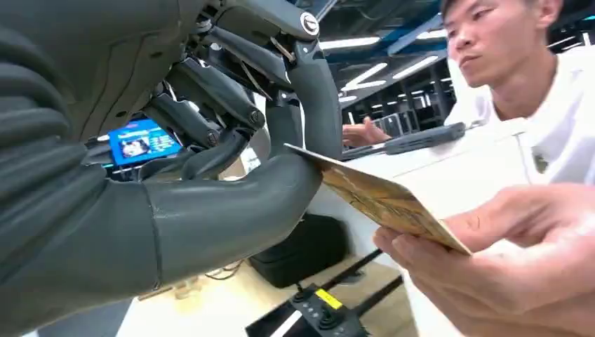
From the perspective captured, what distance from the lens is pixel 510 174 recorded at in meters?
0.31

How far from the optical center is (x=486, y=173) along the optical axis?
302mm

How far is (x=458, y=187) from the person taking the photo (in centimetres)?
29.2
